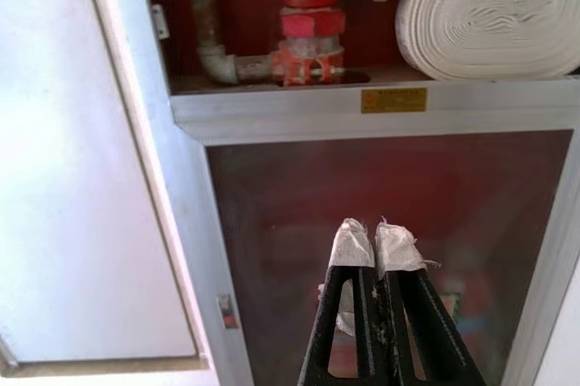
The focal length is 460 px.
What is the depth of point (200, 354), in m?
1.24
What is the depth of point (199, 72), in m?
0.67
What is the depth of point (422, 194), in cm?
71.5
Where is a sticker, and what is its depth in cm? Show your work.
Position in the image: (383, 99)
Edge pixels: (361, 101), (426, 99)
Span in the image = √((426 − 361)² + (101 − 99)²) = 65 px
True span ≈ 8.8 cm
Distance from the camera = focal length × true span ÷ span in the image = 460 × 8.8 ÷ 65 = 62.3 cm
